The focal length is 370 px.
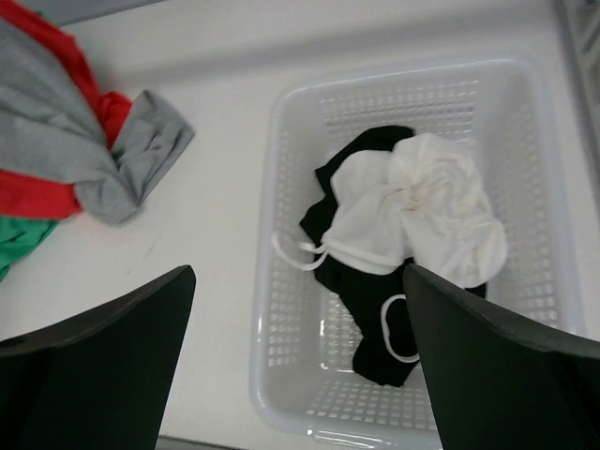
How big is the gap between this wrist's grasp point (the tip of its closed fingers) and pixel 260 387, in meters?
0.219

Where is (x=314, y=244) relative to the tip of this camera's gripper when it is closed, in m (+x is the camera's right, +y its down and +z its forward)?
(0.016, -0.002, 0.261)

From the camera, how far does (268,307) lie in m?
0.349

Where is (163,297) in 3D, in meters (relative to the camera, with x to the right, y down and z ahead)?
(-0.044, 0.022, 0.117)

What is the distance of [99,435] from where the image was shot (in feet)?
0.270

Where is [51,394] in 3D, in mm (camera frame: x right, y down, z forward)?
(-45, 30, 66)

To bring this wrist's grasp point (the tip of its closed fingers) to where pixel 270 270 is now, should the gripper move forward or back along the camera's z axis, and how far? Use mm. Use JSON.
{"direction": "forward", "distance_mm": 208}

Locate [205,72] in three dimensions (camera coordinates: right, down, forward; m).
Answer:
(-0.154, -0.254, 0.588)

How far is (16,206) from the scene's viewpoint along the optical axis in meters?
0.519

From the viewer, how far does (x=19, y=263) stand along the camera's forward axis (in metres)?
0.600

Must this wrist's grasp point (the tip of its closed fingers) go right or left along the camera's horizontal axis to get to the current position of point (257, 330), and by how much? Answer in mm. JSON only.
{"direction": "left", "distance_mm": 39}

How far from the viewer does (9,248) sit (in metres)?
0.584

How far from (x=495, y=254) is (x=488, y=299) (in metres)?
0.077

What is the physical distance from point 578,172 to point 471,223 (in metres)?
0.153

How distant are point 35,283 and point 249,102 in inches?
17.56

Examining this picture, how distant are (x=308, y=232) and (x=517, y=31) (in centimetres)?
36.6

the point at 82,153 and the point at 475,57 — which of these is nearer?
the point at 475,57

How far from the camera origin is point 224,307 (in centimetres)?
47.1

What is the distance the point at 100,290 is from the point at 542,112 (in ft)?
1.923

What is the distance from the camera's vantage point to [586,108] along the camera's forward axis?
1.277 feet

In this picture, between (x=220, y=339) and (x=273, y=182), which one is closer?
(x=273, y=182)

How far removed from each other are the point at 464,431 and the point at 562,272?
24.4 centimetres

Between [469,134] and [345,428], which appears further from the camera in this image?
[469,134]

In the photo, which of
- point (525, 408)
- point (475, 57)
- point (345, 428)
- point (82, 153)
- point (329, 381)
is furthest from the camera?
point (82, 153)

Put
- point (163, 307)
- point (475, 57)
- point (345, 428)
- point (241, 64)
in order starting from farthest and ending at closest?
point (241, 64)
point (475, 57)
point (345, 428)
point (163, 307)

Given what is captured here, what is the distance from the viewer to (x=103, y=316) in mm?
91

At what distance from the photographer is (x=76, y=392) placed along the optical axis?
0.073 meters
